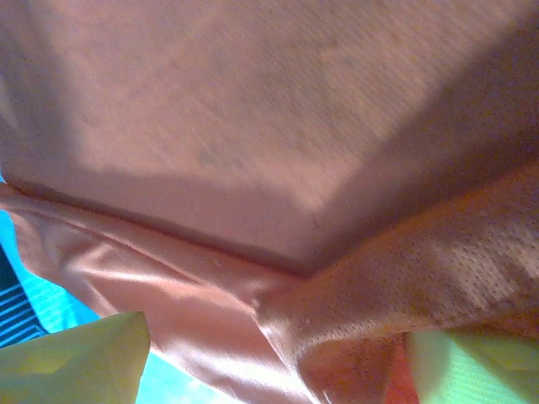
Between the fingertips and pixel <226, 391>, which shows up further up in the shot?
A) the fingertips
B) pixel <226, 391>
A

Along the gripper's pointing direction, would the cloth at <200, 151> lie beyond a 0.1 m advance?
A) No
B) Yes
A

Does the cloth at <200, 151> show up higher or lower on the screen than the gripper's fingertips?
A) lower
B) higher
B

